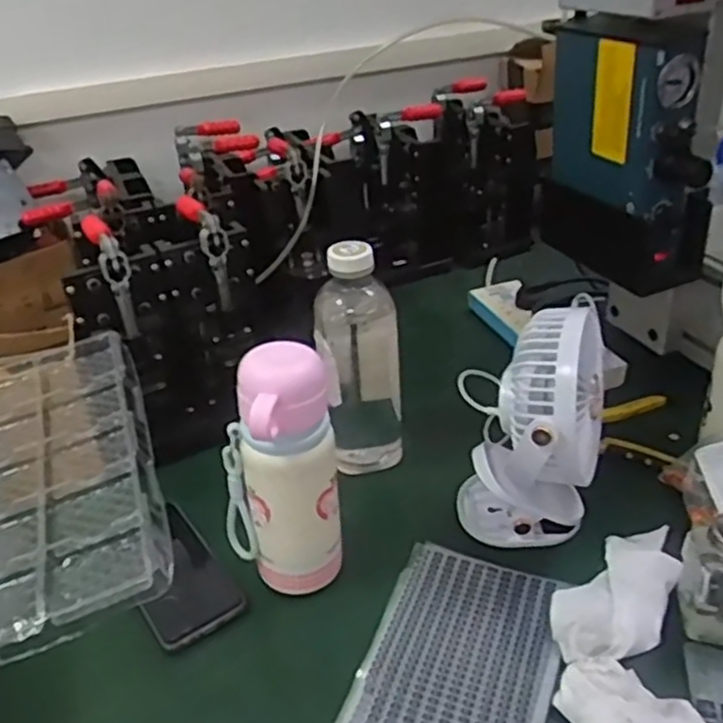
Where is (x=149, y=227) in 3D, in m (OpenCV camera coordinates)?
(-0.255, -0.161, 0.869)

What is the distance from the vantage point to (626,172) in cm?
71.2

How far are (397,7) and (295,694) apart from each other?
88.6 centimetres

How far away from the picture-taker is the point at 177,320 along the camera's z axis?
791 millimetres

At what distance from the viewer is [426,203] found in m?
1.292

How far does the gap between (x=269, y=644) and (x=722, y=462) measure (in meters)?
0.425

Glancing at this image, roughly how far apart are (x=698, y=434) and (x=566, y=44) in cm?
43.1

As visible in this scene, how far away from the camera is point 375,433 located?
28.40 inches

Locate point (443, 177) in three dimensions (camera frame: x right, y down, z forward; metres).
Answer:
(0.142, -0.316, 1.243)

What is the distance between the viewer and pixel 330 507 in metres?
0.586

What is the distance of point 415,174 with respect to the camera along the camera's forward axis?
41.28 inches

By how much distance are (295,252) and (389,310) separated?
31.8 centimetres

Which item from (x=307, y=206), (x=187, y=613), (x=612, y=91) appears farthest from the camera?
(x=307, y=206)

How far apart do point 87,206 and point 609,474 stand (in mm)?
706

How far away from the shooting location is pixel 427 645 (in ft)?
1.833

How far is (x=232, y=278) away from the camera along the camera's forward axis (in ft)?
2.636

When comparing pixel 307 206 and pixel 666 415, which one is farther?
pixel 307 206

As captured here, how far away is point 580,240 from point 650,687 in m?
0.504

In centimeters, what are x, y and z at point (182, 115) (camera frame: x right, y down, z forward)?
(-26.3, -36.2, 106.2)

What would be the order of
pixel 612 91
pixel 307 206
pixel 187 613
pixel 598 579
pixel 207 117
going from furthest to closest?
pixel 207 117, pixel 307 206, pixel 187 613, pixel 612 91, pixel 598 579

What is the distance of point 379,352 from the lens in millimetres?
703

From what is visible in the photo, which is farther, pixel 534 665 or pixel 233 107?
pixel 233 107

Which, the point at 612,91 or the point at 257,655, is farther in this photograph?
the point at 612,91
